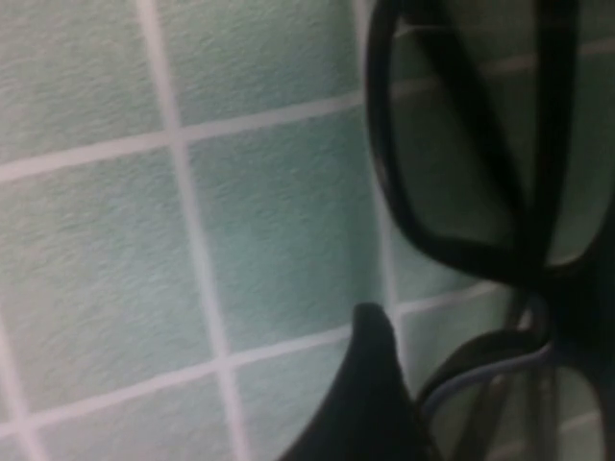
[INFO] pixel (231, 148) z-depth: 4.5 inches
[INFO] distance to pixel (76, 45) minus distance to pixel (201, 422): -1.0 inches
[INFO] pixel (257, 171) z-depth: 4.6 inches
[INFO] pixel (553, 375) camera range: 5.9 inches
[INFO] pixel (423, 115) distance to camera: 4.9 inches
